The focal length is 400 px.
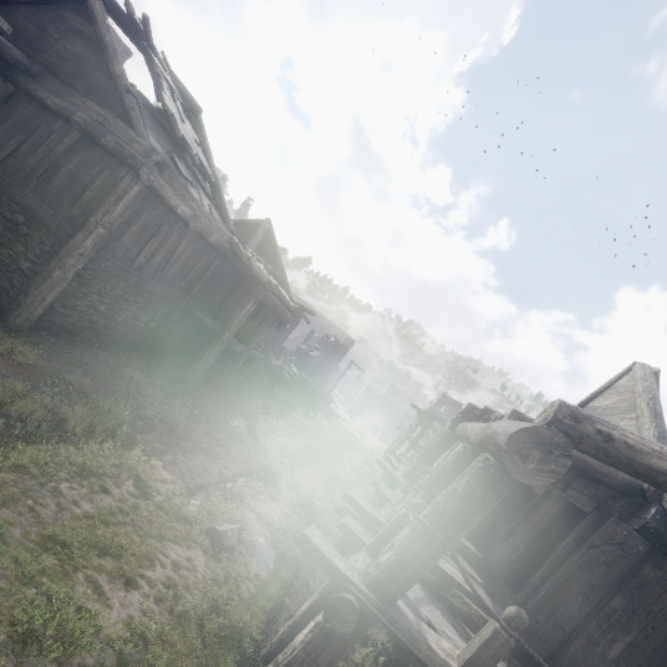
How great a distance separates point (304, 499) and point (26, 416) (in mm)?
7176

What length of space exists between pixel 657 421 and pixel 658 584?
3175 millimetres

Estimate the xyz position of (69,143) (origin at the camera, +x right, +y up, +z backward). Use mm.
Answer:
(-6687, 4793, -10686)

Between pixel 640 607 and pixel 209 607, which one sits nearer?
pixel 640 607

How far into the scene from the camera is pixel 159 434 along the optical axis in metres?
10.0

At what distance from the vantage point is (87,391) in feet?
31.9

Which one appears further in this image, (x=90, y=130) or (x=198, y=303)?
(x=198, y=303)

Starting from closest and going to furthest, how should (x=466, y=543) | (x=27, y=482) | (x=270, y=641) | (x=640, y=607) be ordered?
1. (x=640, y=607)
2. (x=27, y=482)
3. (x=270, y=641)
4. (x=466, y=543)

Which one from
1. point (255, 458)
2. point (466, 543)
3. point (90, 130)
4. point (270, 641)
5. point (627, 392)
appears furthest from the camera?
point (255, 458)

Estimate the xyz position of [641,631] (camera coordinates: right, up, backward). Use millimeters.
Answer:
(3957, -3831, -4766)

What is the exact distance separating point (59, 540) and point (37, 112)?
36.7 feet

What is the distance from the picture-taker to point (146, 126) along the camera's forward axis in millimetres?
10969

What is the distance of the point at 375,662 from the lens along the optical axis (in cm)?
768

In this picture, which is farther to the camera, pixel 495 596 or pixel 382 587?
pixel 495 596

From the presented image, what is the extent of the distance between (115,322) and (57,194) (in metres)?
3.88

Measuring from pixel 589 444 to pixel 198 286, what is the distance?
13921mm

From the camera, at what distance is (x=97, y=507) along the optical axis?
6.33 meters

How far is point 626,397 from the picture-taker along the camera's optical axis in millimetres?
8772

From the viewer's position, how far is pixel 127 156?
411 inches

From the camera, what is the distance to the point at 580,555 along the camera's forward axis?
5.21m

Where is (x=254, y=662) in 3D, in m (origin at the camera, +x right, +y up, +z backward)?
(-1.15, -4.82, -5.70)

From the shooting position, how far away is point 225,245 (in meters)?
15.1

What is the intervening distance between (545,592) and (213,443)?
348 inches
